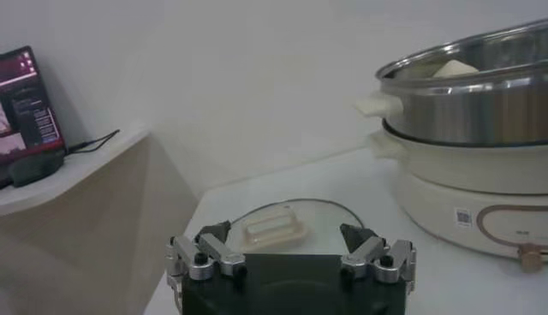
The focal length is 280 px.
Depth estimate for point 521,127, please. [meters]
0.249 meters
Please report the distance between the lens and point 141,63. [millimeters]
651 millimeters
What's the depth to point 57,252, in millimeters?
843 millimeters
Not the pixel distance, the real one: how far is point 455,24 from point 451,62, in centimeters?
25.9 centimeters
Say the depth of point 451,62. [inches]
16.9 inches
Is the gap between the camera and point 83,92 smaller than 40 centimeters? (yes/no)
No
